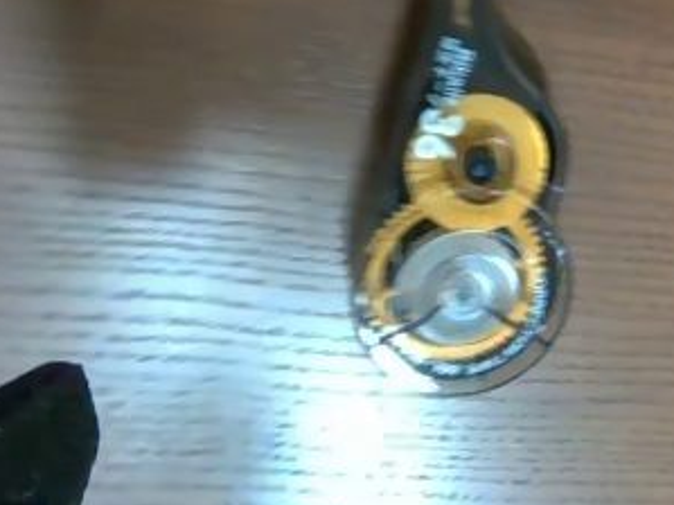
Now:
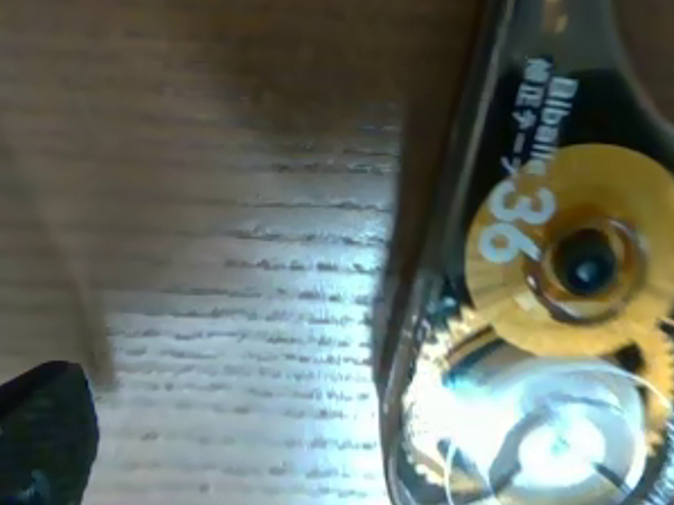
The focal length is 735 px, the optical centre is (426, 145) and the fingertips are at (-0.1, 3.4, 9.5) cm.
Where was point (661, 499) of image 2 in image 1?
[528, 331]
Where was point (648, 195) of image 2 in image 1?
[517, 128]
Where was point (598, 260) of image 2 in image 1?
[486, 164]
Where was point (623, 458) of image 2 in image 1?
[506, 303]
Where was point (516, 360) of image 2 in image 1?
[437, 236]
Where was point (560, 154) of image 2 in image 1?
[464, 97]
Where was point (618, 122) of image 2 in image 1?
[498, 80]
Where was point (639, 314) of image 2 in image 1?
[513, 202]
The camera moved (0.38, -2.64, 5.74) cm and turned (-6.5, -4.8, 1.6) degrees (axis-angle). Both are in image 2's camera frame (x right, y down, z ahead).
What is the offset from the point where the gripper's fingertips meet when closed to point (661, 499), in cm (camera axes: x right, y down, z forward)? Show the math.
Match in image 1: (528, 331)
Lens distortion: small
Without the rotation = (528, 331) rotated by (6.5, 4.8, -1.6) degrees = (593, 243)
Shift in y = 243 - 499 = -256 px
Pixels from centre = 243 - 145 = 98 px
Depth = (focal length * move down - pixels from centre * move ahead) / shift = (735 * (-2.64) - 98 * 5.74) / (-256) = (-1940.4 - 562.52) / (-256) = -2502.92 / (-256) = 9.8 cm
Right of the camera = (x - centre x) * depth / focal length = (661 - 426) * 9.8 / 735 = 3.1 cm
Down from the camera = (y - centre y) * depth / focal length = (499 - 145) * 9.8 / 735 = 4.7 cm
From the fingertips = (right, down, depth) - fingertips = (3.1, 4.7, 9.8) - (-0.1, 3.4, 9.5) = (3.2, 1.3, 0.3) cm
Would closing now pinch that exact spot? maybe
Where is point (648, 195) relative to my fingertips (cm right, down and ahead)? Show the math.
Match in image 1: (517, 128)
Lens distortion: small
Without the rotation = (517, 128) rotated by (6.5, 4.8, -1.6) degrees = (580, 40)
Shift in y = 40 - 195 = -155 px
Pixels from centre = 40 - 145 = -105 px
Depth = (focal length * move down - pixels from centre * move ahead) / shift = (735 * (-2.64) - (-105) * 5.74) / (-155) = (-1940.4 - (-602.7)) / (-155) = -1337.7 / (-155) = 8.6 cm
Right of the camera = (x - centre x) * depth / focal length = (648 - 426) * 8.6 / 735 = 2.6 cm
Down from the camera = (y - centre y) * depth / focal length = (195 - 145) * 8.6 / 735 = 0.6 cm
From the fingertips = (right, down, depth) - fingertips = (2.6, 0.6, 8.6) - (-0.1, 3.4, 9.5) = (2.7, -2.8, -0.9) cm
Would closing now pinch that exact spot? no
